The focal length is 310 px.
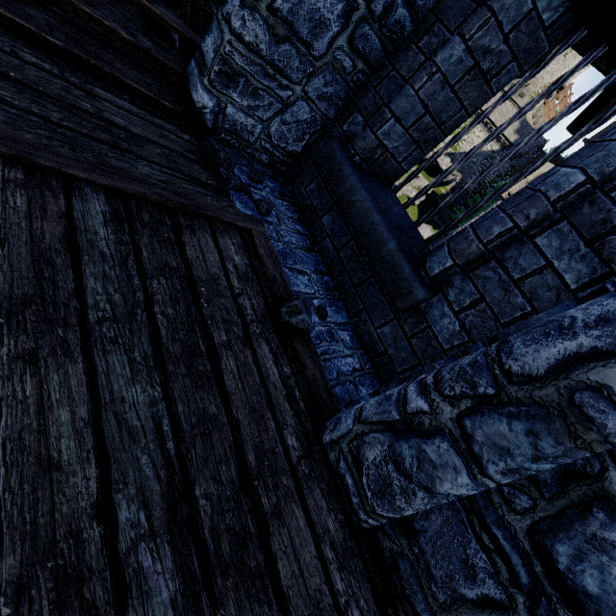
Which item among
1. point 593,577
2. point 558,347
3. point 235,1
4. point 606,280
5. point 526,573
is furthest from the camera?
point 235,1

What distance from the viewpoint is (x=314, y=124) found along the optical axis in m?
3.29

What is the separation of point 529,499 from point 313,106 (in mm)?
3479

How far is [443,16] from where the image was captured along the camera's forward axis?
2.63 meters

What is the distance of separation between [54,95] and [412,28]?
9.66 ft

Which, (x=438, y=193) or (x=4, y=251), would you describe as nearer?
(x=4, y=251)

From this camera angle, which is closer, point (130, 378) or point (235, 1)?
point (130, 378)

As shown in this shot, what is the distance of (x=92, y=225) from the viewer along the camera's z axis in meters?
1.56

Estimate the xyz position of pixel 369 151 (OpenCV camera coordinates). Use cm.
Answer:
(61, -156, 306)

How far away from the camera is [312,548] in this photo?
58.2 inches

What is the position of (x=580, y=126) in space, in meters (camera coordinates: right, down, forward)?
(3.31, -2.20, 3.74)

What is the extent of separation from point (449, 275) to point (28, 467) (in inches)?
104

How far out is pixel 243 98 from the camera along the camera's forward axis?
2.78 m

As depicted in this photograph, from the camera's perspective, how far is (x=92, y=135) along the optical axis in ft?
6.57

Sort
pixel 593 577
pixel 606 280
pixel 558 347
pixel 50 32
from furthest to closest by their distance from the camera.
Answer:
1. pixel 50 32
2. pixel 606 280
3. pixel 593 577
4. pixel 558 347

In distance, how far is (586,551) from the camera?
120cm

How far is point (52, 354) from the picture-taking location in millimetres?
1157

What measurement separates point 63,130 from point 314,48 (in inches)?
81.5

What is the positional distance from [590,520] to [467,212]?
235cm

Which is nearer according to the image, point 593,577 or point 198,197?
point 593,577

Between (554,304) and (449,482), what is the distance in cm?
153

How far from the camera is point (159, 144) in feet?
7.99

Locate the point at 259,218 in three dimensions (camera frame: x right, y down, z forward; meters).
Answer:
(-0.42, -0.78, 2.68)
